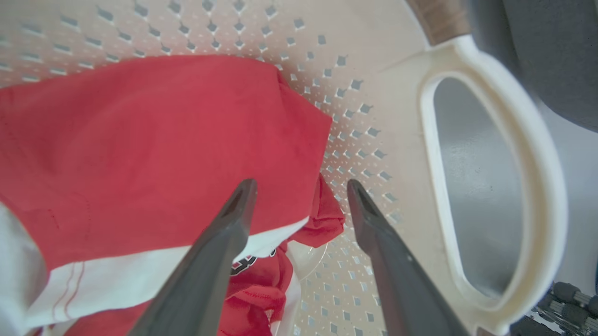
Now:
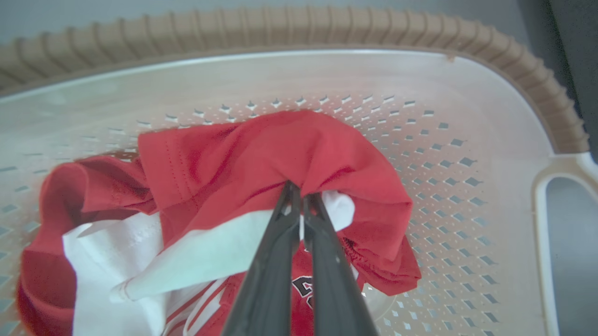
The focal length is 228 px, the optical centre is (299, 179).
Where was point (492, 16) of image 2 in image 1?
out of view
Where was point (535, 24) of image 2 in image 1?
out of view
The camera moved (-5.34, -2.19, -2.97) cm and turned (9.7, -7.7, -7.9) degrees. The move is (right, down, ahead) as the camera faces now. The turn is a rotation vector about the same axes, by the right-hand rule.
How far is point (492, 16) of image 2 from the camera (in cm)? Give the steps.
Same point in image 1: out of view, so can't triangulate
Depth: about 24.8 cm
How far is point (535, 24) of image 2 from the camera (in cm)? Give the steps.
Same point in image 1: out of view, so can't triangulate
Depth: about 25.2 cm
